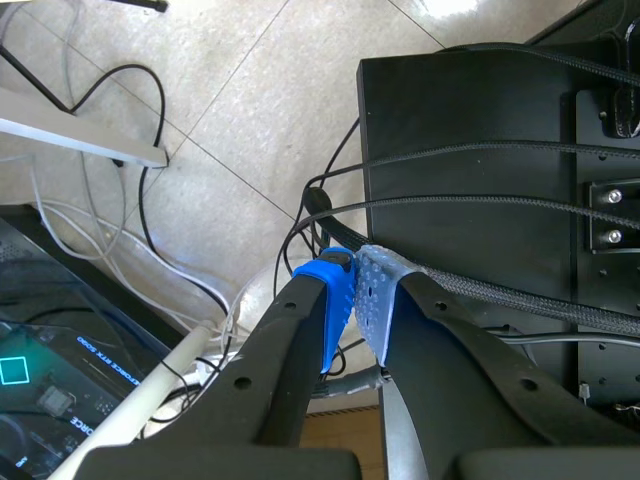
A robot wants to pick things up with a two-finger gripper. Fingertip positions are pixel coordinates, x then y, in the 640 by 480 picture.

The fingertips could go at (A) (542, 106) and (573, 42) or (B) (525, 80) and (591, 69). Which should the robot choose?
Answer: A

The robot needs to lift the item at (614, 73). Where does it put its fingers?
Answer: [[534, 89], [563, 44]]

